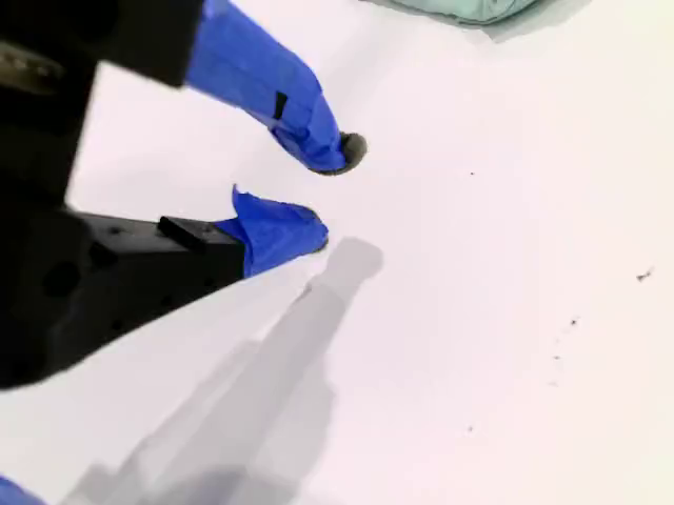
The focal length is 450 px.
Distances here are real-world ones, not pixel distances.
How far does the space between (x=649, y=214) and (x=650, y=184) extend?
0.012 meters

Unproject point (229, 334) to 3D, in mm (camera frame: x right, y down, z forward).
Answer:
(-46, 35, 160)

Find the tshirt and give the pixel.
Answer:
[463,9]

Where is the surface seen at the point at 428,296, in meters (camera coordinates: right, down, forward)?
(0.022, 0.019, 0.144)

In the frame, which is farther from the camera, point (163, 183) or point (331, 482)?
point (163, 183)

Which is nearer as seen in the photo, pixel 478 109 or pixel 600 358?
pixel 600 358

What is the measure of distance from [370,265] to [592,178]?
8.0 centimetres

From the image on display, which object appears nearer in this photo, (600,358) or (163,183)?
(600,358)

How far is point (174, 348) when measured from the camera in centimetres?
16.3

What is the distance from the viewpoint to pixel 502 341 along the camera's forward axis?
12.9cm

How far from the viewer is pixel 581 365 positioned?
0.120 m

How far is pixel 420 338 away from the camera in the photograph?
0.137 meters

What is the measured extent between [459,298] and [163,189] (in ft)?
0.502

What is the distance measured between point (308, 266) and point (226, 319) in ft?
0.115

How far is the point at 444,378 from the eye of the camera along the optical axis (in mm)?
127

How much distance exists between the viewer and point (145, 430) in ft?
0.494

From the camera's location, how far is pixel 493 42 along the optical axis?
0.211m

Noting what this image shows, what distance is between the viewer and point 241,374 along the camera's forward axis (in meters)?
0.150
